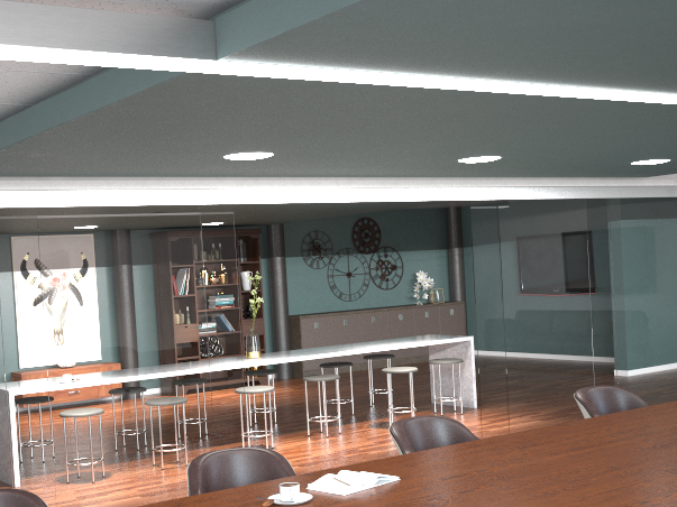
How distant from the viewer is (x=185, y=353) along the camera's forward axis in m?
5.94

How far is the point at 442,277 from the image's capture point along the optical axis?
1512 centimetres

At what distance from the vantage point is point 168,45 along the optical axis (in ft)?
8.56

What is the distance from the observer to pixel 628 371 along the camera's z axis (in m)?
8.40

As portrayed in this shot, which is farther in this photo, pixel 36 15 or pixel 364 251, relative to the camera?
pixel 364 251

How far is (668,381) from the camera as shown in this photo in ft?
28.6

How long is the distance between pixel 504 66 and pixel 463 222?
39.8 feet

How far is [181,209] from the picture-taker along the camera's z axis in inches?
235

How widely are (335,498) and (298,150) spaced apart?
84.8 inches

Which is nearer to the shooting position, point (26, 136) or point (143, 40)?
point (143, 40)

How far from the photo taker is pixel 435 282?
15.0m

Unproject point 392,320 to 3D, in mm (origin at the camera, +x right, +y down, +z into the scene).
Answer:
(749, 938, 13972)

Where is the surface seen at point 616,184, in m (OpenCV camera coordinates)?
(2.24, -0.55, 8.25)

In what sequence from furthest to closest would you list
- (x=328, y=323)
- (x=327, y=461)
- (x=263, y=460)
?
(x=328, y=323) → (x=327, y=461) → (x=263, y=460)

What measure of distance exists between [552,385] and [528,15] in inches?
227

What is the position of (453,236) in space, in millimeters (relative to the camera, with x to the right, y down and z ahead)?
(1697, -252, 15011)

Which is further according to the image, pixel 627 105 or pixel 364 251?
pixel 364 251

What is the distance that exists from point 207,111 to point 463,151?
7.36 ft

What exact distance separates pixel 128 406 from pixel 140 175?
4.40 feet

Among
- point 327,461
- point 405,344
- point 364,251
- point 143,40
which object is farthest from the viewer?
point 364,251

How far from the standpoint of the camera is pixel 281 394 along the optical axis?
37.7ft

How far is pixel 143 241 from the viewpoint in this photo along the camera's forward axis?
5.80m

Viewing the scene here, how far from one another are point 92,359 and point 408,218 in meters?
9.55
